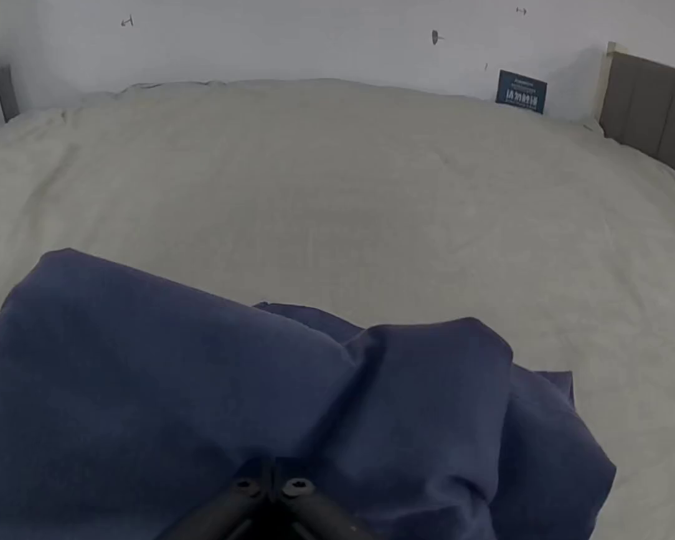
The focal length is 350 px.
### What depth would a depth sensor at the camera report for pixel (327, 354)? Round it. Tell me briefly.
Somewhere near 11 cm.

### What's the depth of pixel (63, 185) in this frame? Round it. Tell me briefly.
Depth: 29 cm.

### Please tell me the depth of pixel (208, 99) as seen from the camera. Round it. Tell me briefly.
Roughly 65 cm.

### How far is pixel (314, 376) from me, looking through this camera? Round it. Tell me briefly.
Around 10 cm.

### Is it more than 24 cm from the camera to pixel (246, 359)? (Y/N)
N.

